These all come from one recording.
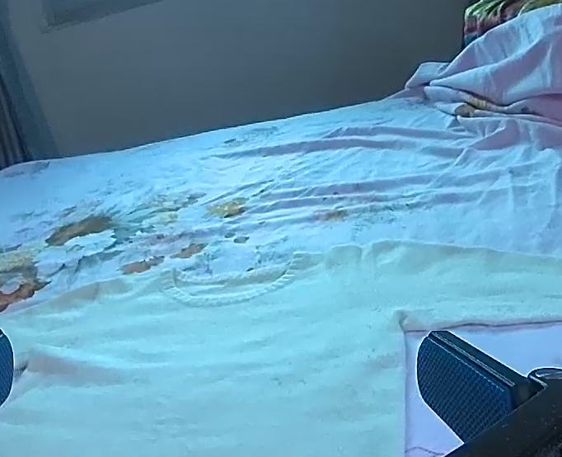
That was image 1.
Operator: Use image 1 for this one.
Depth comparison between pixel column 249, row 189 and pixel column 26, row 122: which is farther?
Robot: Pixel column 26, row 122.
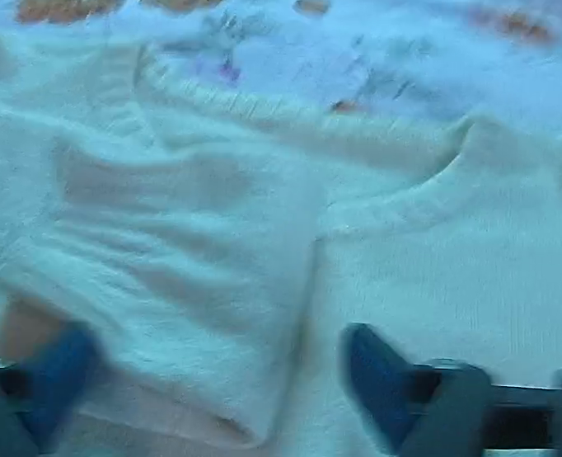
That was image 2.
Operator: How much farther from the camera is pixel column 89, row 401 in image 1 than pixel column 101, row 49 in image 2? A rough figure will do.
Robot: 0.3 m.
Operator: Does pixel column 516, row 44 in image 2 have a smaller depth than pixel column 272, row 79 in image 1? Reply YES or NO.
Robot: YES.
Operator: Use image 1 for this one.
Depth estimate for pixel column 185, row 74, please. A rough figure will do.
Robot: 2.2 m.
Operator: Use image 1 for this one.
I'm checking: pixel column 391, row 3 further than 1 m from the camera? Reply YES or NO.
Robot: YES.
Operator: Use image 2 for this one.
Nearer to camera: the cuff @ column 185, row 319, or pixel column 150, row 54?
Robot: The cuff @ column 185, row 319.
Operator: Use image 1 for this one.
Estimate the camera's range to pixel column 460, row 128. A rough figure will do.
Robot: 1.1 m.
